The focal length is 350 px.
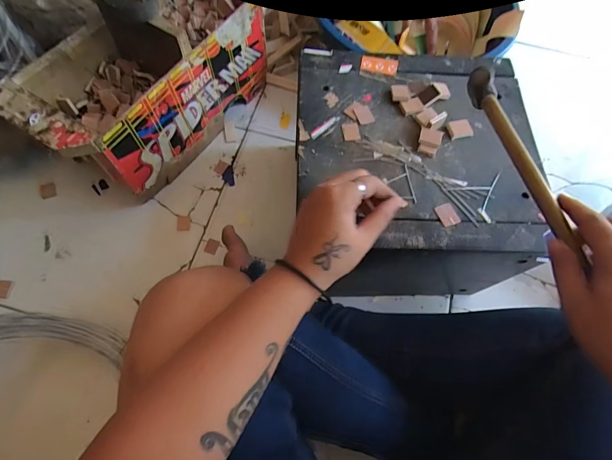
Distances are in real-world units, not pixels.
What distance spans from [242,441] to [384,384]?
0.18 meters

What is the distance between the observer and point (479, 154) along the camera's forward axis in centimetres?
40.3

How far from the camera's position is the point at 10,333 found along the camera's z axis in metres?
0.42

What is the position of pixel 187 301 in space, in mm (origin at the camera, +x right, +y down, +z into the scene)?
(-113, 68, 336)

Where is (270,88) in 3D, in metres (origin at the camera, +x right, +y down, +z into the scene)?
(-0.070, -0.279, 0.702)

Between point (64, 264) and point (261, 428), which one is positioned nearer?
point (261, 428)

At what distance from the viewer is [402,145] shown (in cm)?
40.2

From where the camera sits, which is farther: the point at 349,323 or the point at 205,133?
the point at 205,133

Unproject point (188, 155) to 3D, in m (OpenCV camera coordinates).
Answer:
(-0.200, -0.126, 0.603)

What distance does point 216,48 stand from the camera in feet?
1.73

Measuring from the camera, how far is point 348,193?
292 mm

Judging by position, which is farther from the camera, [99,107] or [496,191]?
[99,107]

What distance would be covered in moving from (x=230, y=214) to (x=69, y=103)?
0.927 ft

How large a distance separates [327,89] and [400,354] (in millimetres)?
331

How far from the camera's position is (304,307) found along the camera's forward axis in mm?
290

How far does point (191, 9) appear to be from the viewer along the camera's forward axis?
588 mm

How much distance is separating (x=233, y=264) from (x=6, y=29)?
45.2 centimetres

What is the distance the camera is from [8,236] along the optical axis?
55.2cm

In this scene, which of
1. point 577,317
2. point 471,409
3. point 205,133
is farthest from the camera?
point 205,133

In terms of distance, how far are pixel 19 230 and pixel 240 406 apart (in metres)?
0.52

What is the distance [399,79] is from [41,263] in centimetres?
57.6

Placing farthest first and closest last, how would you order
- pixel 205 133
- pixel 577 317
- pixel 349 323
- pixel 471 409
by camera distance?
pixel 205 133 → pixel 349 323 → pixel 471 409 → pixel 577 317

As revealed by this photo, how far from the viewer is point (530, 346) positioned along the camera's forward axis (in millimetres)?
352
